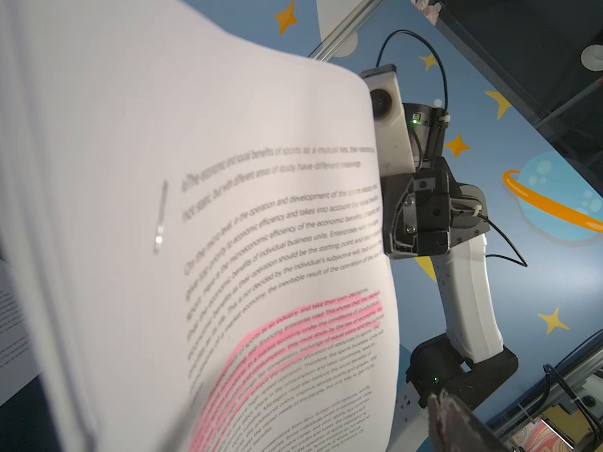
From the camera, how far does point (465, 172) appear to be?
758 millimetres

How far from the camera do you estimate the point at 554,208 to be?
2.356 ft

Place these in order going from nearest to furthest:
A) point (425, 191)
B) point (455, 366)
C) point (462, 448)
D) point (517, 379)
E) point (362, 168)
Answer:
1. point (462, 448)
2. point (362, 168)
3. point (425, 191)
4. point (455, 366)
5. point (517, 379)

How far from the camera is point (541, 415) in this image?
668mm

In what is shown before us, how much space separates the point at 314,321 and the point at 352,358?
40 millimetres

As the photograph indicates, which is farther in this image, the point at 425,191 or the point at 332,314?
the point at 425,191

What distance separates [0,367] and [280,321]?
39.5cm

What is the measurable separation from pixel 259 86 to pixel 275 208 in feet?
0.133

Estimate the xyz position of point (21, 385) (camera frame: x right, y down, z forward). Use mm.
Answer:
(-319, 170, 333)

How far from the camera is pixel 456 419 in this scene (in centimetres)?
7.5

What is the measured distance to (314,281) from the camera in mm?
142

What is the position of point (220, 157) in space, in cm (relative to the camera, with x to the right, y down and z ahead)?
(-2.3, -1.8, 8.4)

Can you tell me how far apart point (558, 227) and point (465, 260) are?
0.590 metres

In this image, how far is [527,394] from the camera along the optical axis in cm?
69.1

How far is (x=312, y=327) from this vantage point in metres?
0.149

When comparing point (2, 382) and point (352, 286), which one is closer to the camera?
point (352, 286)

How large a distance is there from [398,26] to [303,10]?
11.72 inches

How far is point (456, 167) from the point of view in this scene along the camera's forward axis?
2.502 feet

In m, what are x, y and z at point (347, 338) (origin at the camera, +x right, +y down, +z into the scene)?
(0.027, 0.061, 0.161)

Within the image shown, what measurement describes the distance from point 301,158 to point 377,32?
869 millimetres

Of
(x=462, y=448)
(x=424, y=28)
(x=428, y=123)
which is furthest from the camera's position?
(x=424, y=28)

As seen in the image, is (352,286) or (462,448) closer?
(462,448)

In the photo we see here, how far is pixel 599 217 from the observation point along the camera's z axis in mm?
701
